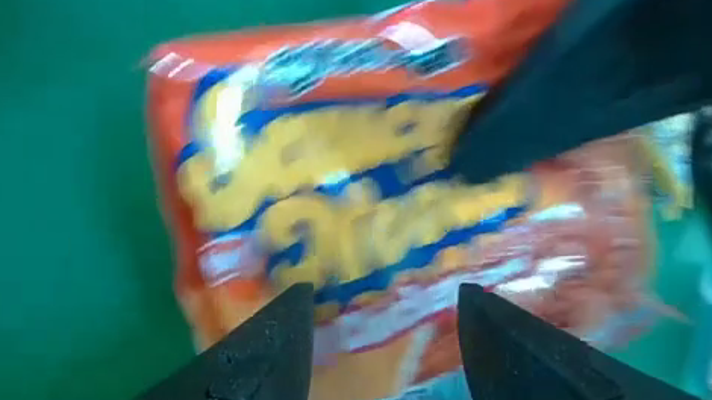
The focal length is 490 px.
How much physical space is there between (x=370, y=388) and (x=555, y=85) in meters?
0.09

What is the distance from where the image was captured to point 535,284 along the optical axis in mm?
137

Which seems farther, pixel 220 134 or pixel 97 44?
pixel 97 44

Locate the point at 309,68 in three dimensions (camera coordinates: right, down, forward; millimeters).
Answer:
(-10, -29, 111)

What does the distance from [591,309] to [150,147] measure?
13.4 centimetres

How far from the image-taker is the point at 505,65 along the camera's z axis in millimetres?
118

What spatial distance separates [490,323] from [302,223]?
0.05 meters

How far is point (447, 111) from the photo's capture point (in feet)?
0.39

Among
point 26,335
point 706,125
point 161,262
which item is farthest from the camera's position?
point 706,125

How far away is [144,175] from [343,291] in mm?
62

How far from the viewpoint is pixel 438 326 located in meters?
0.13

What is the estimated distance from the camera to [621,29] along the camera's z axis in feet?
0.36

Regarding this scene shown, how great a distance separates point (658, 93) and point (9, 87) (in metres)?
0.15

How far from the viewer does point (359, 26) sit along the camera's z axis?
114mm

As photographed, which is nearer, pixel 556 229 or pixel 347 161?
pixel 347 161

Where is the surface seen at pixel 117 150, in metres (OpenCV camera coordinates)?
(-0.062, -0.013, 0.126)

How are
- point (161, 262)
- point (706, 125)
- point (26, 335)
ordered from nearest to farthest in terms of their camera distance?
point (26, 335) → point (161, 262) → point (706, 125)

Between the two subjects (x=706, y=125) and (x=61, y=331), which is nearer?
(x=61, y=331)

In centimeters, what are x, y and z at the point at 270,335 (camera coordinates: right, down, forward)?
(-1.4, 2.2, 7.7)

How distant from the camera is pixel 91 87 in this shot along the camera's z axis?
0.13 meters

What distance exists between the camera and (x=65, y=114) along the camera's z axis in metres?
0.12

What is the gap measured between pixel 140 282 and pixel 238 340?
0.06m

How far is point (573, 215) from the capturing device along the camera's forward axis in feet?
0.47
